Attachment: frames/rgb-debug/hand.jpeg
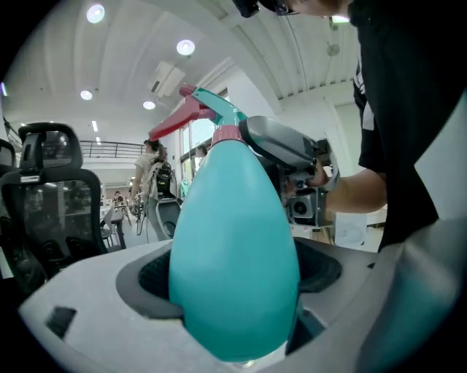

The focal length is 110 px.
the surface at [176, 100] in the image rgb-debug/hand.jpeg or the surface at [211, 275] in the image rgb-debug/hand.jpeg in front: The surface at [211, 275] in the image rgb-debug/hand.jpeg
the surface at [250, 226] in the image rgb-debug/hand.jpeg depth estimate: 6 centimetres
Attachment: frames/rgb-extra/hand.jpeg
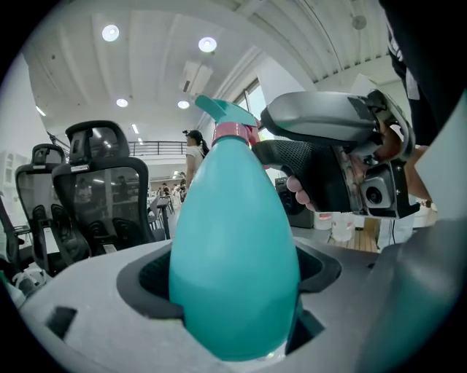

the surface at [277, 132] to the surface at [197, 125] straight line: 623 centimetres
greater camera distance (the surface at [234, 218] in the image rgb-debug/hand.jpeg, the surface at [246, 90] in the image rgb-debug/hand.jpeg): The surface at [246, 90] in the image rgb-debug/hand.jpeg
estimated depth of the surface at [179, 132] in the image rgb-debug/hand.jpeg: 473 centimetres
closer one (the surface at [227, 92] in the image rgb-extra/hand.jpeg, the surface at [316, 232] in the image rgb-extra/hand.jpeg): The surface at [316, 232] in the image rgb-extra/hand.jpeg
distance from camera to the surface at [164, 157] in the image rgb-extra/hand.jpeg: 441 centimetres
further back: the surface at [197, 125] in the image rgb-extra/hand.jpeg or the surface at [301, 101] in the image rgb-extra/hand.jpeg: The surface at [197, 125] in the image rgb-extra/hand.jpeg
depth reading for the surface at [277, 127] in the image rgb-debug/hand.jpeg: 8 centimetres
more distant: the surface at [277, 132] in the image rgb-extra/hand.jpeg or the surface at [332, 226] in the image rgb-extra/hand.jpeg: The surface at [332, 226] in the image rgb-extra/hand.jpeg
